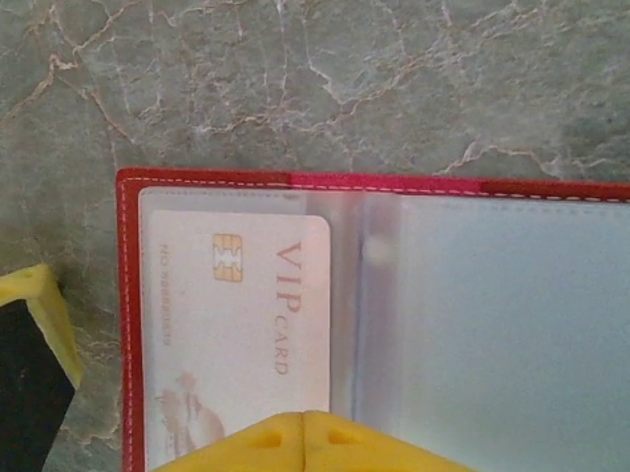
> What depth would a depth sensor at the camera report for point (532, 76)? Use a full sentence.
From where the picture was taken, point (532, 76) is about 10 centimetres away.
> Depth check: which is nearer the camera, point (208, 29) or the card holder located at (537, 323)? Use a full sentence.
Between the card holder located at (537, 323) and point (208, 29), the nearer to the camera turns out to be the card holder located at (537, 323).
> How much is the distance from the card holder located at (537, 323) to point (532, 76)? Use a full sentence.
Measured point to point, the card holder located at (537, 323) and point (532, 76) are 5 centimetres apart.
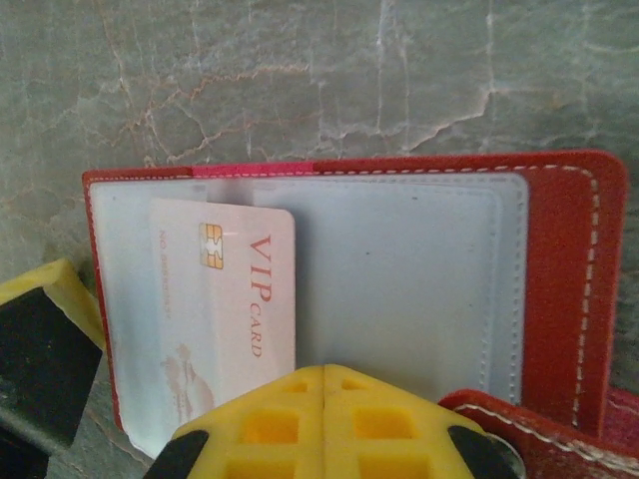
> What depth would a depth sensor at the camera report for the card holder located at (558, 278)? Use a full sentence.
From where the picture was taken, the card holder located at (558, 278) is about 7 centimetres away.
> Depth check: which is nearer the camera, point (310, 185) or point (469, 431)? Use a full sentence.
Between point (469, 431) and point (310, 185), the nearer to the camera turns out to be point (469, 431).
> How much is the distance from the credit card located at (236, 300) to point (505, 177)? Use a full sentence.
Measured point to point, the credit card located at (236, 300) and point (505, 177) are 7 centimetres apart.
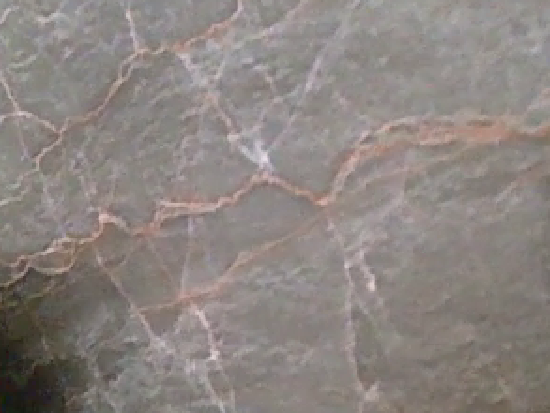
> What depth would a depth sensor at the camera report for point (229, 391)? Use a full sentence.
From where the picture was taken, point (229, 391) is about 9 centimetres away.
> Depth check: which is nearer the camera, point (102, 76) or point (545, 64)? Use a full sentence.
Between point (545, 64) and point (102, 76), the nearer to the camera turns out to be point (545, 64).
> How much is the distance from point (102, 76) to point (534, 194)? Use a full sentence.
Measured point to point, point (102, 76) and point (534, 194) are 6 centimetres apart.
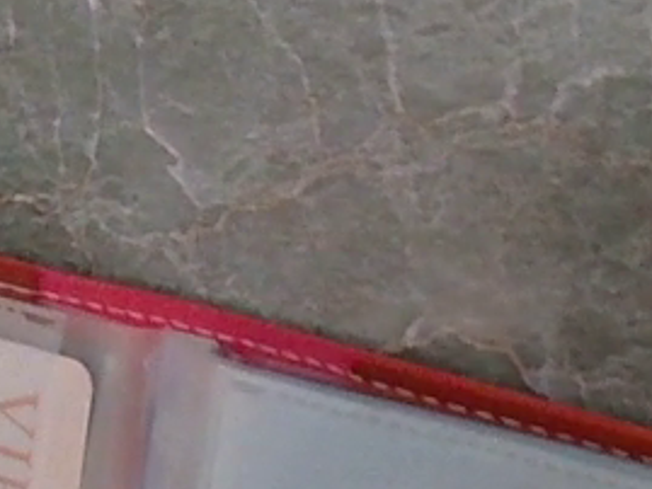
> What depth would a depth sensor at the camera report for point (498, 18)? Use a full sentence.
From where the picture was taken, point (498, 18) is about 10 centimetres away.
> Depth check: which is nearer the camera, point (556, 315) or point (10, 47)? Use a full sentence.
Between point (10, 47) and point (556, 315), the nearer to the camera turns out to be point (556, 315).
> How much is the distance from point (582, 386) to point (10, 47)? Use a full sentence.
Measured point to point, point (582, 386) and point (10, 47) are 8 centimetres apart.
